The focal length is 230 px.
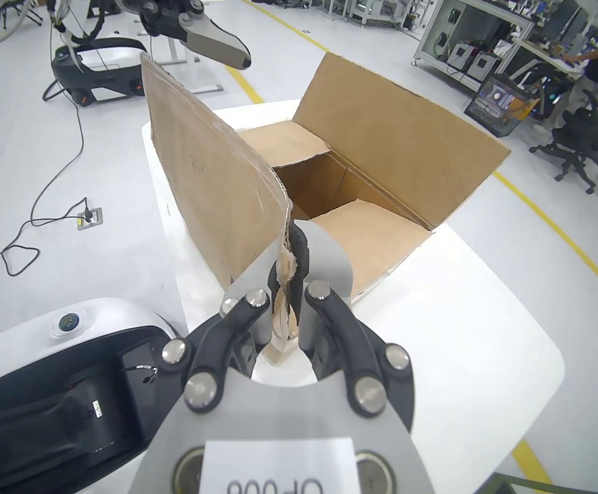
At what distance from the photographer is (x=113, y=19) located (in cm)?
282.6

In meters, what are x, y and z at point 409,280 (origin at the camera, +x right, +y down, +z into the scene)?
(0.232, 0.076, 0.427)

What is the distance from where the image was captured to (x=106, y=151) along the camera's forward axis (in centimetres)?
137.4

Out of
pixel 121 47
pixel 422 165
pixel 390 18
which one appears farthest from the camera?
pixel 390 18

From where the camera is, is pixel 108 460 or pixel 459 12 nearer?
pixel 108 460

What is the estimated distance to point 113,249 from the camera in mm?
1038

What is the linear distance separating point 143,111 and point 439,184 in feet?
6.932

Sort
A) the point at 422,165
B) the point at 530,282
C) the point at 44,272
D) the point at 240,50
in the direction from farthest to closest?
the point at 530,282 > the point at 44,272 > the point at 422,165 > the point at 240,50

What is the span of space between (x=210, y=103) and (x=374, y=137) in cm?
197.1

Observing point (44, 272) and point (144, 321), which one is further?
point (44, 272)

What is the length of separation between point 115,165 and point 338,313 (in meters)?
1.706

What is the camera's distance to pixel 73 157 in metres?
1.312

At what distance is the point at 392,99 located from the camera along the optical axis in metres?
0.268

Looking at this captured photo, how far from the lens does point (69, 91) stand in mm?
1513

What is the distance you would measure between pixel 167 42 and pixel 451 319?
3.604 metres

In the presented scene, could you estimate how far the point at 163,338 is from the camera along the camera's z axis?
635mm

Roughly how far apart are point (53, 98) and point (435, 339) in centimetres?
282.5

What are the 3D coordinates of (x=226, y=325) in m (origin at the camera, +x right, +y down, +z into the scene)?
(-0.021, 0.028, 0.074)

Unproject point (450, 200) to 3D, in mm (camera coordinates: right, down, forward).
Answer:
(173, -44, 233)

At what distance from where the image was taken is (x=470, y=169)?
0.216 meters

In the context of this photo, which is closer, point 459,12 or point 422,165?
point 422,165

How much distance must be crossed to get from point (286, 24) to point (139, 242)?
4045mm

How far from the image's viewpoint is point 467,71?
228.5cm
